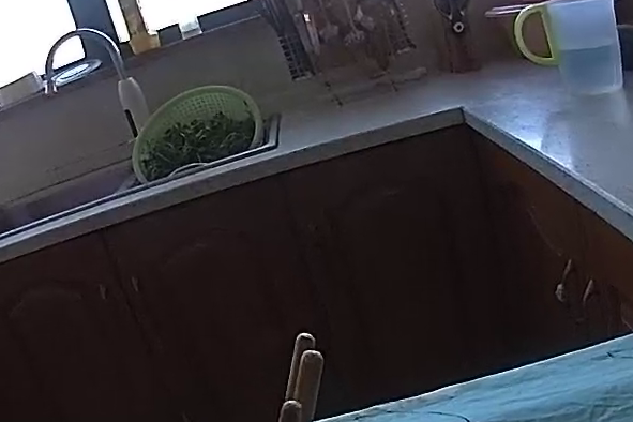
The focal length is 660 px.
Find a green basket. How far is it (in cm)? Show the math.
Location: (204, 102)
Opposite edges: (133, 149), (258, 108)
Size in the image = sqrt((258 - 133)^2 + (149 - 108)^2) = 132 px
Real size ≈ 30.7 cm
Depth = focal length * real size / size in the image = 660 * 30.7 / 132 = 153.5 cm
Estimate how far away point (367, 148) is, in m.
1.176
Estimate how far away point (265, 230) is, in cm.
125.4
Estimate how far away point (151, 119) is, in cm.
149.8
